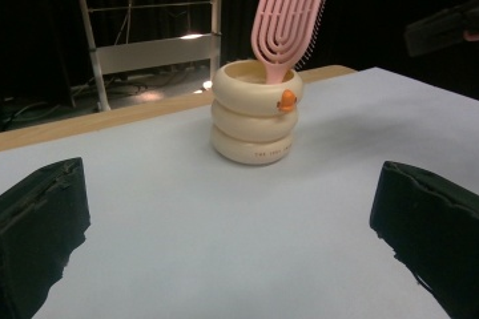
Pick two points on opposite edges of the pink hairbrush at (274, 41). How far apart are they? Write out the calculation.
Actual span ≈ 6.2 cm
Endpoints: (252, 41), (312, 41)
Span in pixels = 312 - 252 = 60 px
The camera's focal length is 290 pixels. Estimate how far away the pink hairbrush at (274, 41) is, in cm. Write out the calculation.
Depth = focal length * actual span / span in pixels = 290 * 6.2 / 60 = 30.0 cm
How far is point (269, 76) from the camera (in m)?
0.330
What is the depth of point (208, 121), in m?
0.429
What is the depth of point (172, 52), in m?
1.751
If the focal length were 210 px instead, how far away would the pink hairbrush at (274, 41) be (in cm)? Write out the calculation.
Depth = focal length * actual span / span in pixels = 210 * 6.2 / 60 = 21.7 cm
